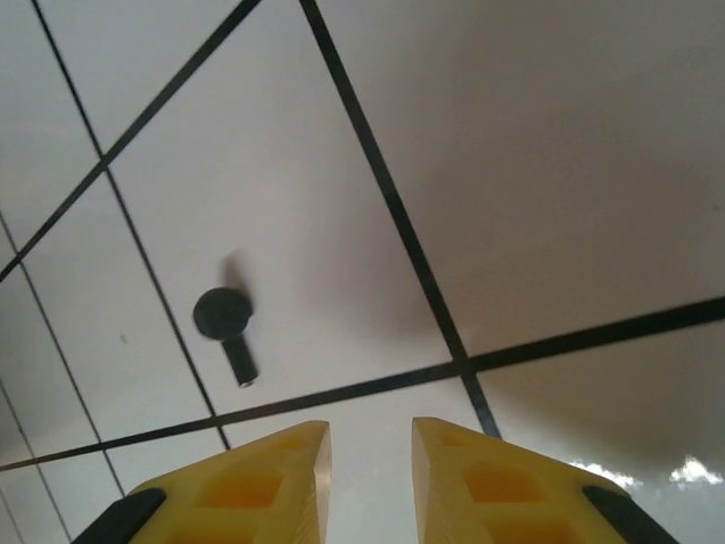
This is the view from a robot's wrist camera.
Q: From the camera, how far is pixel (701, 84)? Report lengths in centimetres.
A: 6.9 cm
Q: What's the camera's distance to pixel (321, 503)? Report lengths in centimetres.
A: 7.9 cm
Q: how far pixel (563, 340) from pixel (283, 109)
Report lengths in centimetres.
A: 8.3 cm
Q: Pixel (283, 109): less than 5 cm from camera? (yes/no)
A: No
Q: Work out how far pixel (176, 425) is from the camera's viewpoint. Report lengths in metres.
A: 0.174 m
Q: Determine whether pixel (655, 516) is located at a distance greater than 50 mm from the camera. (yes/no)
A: Yes
